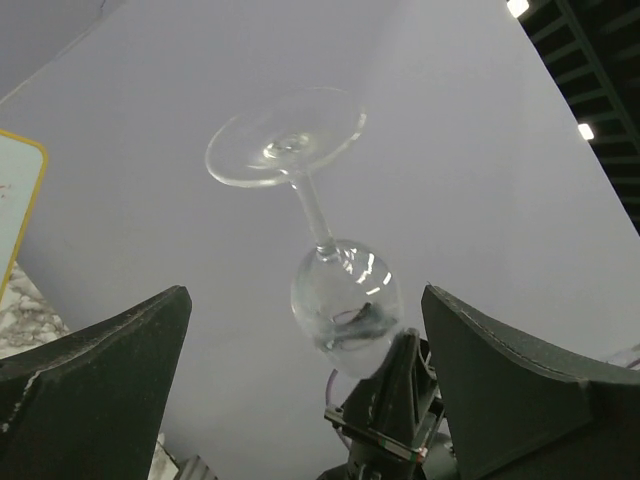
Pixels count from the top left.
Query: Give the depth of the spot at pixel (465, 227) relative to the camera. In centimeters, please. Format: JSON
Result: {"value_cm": 67.8}
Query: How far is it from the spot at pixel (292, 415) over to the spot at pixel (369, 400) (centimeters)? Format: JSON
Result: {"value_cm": 55.3}
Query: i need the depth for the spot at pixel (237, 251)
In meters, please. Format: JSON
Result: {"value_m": 0.718}
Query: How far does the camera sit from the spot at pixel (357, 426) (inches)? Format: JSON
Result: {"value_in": 11.0}
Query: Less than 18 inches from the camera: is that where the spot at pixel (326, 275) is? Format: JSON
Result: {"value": true}
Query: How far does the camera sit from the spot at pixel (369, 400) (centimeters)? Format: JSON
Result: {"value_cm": 27.4}
